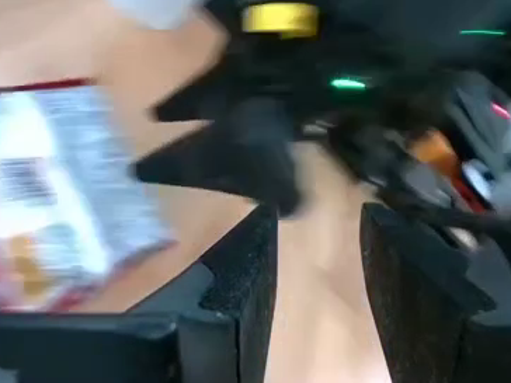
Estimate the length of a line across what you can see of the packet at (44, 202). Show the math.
Actual span ≈ 12.8 cm
Endpoints: (10, 88), (75, 304)
Span in pixels = √((75 - 10)² + (304 - 88)²) = 226 px
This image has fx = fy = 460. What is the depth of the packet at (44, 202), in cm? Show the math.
Distance = focal length × actual span / span in pixels = 460 × 12.8 / 226 = 26.1 cm
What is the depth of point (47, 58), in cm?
33.5
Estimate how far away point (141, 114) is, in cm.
37.7
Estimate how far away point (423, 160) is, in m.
0.699
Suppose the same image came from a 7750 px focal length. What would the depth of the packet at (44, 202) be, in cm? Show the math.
Distance = focal length × actual span / span in pixels = 7750 × 12.8 / 226 = 438.9 cm
